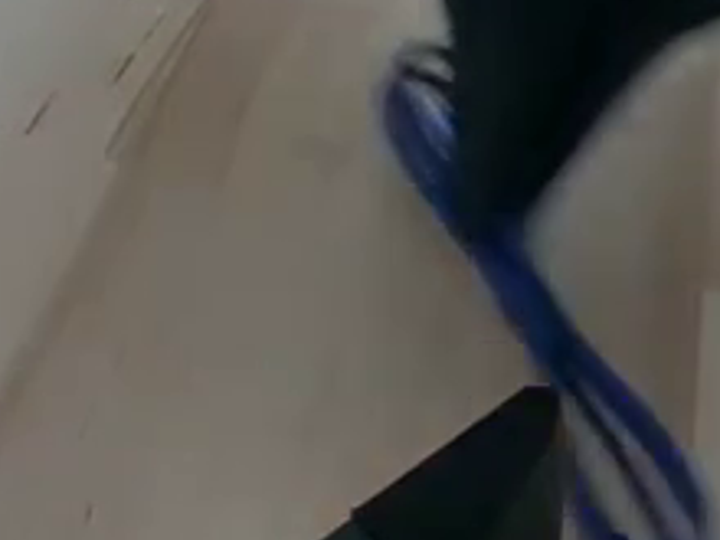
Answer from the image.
I'd like to know the distance between the surface at (492, 266) and the surface at (93, 414). Answer in a sentence. Answer: I'd say 9.1 centimeters.
closer one? the surface at (306, 443) / the surface at (368, 63)
Answer in a sentence. Answer: The surface at (306, 443) sits closer.
Estimate how far from the lens the surface at (584, 355) is. Answer in a sentence. Answer: The camera is 24.6 centimeters from the surface at (584, 355).
Out of the surface at (93, 414) and the surface at (34, 67), which one is the farther away? Answer in a sentence. Answer: The surface at (34, 67) is more distant.
What's the range from the camera to the surface at (492, 266)? Tell me briefly. Answer: Close to 25.5 centimeters.
What is the depth value of the surface at (499, 306)? Answer in a sentence. Answer: It's roughly 25.3 centimeters from the lens.
